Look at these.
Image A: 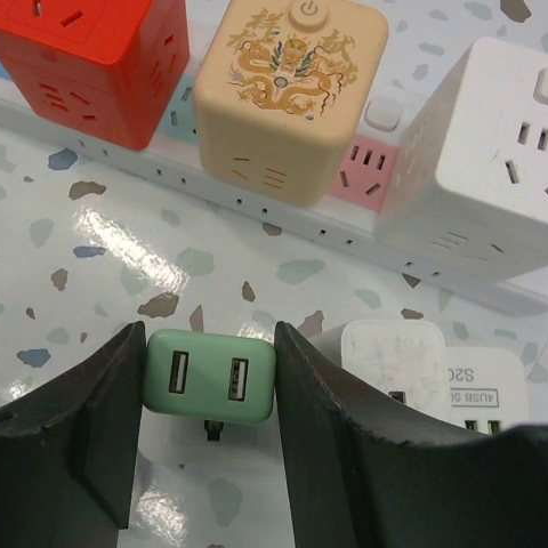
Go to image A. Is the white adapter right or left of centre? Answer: right
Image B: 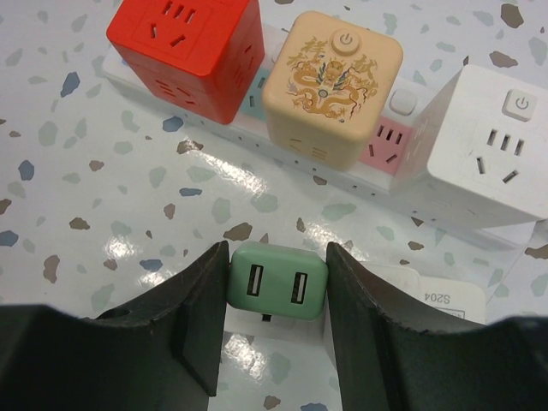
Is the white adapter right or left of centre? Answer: right
